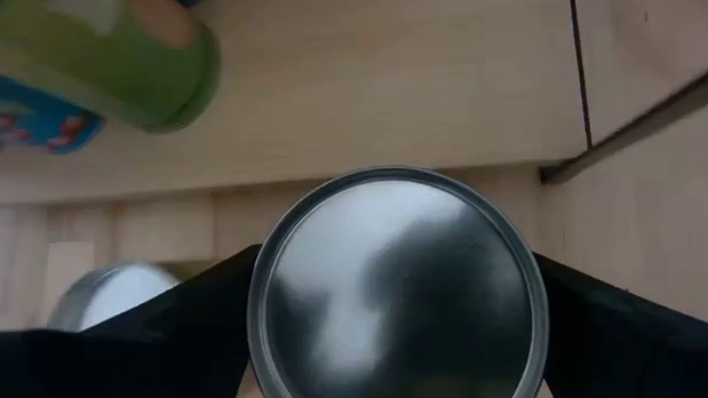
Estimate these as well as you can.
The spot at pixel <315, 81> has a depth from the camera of 0.182 metres.
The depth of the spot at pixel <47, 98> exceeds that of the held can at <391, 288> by 0.103 metres.
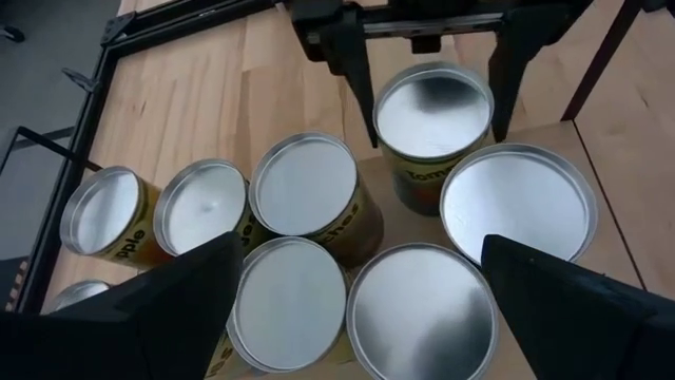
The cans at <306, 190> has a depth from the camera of 0.200 metres.
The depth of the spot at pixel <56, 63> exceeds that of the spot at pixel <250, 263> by 2.173 metres.
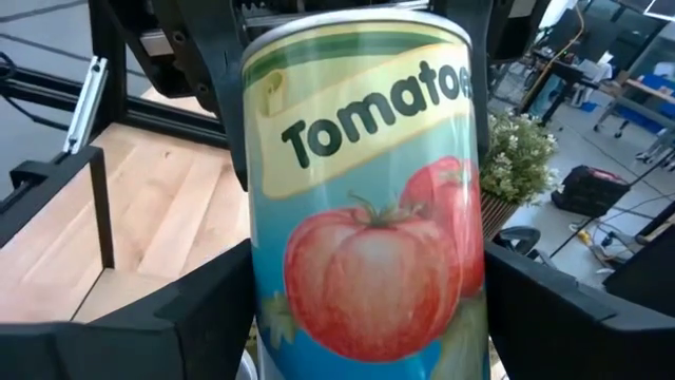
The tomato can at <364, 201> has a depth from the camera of 0.074 metres.
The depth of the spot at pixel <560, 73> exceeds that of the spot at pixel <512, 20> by 3.606 metres.
